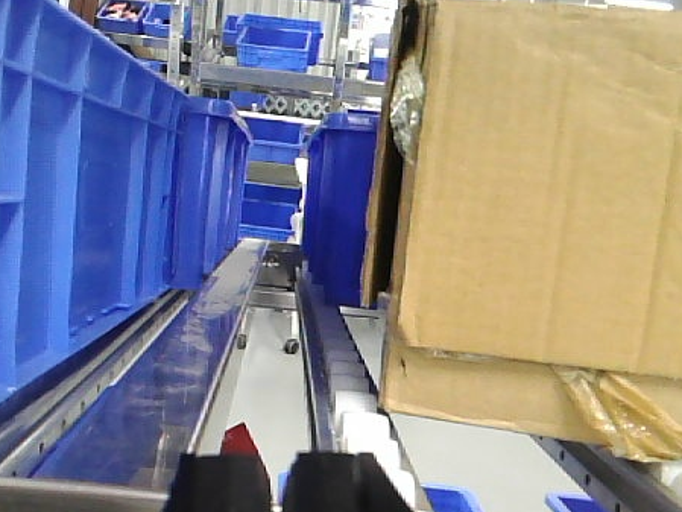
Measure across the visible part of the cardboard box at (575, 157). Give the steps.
Actual size ≈ 18.9 cm
Edges: (557, 435), (585, 8)
Size in pixels = sqrt((585 - 557)^2 + (435 - 8)^2) = 428 px
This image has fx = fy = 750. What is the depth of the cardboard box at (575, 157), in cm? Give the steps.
Distance = focal length * actual size / size in pixels = 750 * 18.9 / 428 = 33.1 cm
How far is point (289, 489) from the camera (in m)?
0.10
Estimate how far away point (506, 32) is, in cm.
32.3
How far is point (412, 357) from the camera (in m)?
0.35
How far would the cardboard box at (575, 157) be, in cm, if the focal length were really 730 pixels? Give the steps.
Distance = focal length * actual size / size in pixels = 730 * 18.9 / 428 = 32.2 cm
